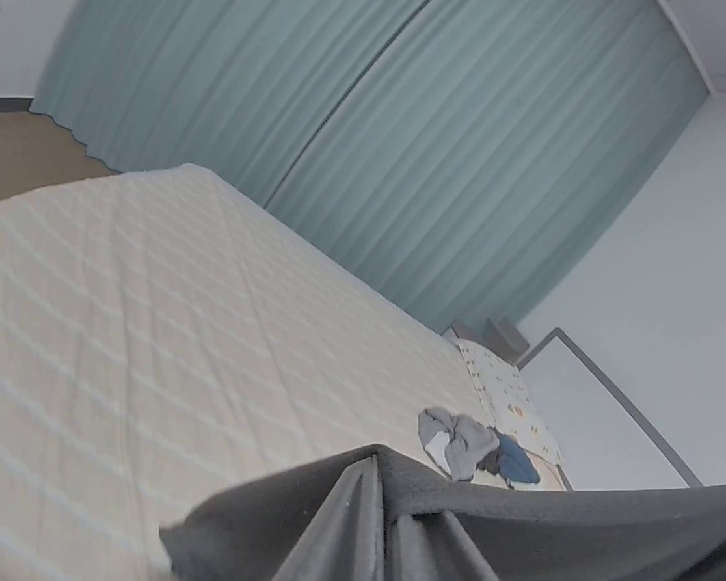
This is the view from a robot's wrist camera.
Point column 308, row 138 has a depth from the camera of 1.59 m.
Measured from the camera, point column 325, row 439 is 0.63 m away.
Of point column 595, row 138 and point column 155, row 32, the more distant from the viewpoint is point column 595, row 138.
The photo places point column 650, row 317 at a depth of 1.29 m.
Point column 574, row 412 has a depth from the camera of 1.36 m.
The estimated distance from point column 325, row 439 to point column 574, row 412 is 1.32 m.
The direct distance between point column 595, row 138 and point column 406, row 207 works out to 1.22 m.
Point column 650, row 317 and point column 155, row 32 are 2.83 m apart.
